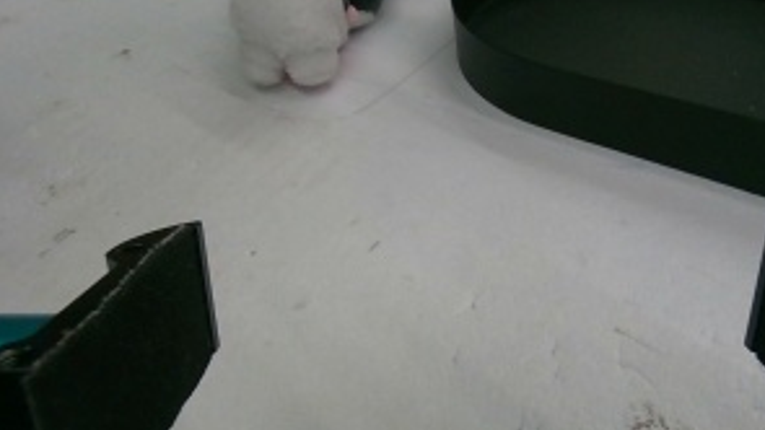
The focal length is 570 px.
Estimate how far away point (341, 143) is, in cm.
23.9
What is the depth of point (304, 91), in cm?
26.9
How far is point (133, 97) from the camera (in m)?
0.287
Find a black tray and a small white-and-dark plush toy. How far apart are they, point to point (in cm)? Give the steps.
Black tray: pixel (737, 45), depth ≈ 25.0 cm
Small white-and-dark plush toy: pixel (289, 16), depth ≈ 23.8 cm
Gap in the image plane ≈ 19.8 cm
Depth gap = 25.0 - 23.8 = 1.2 cm
Total distance = √(gap in the image plane² + depth gap²) = √(19.8² + 1.2²) = 19.8 cm
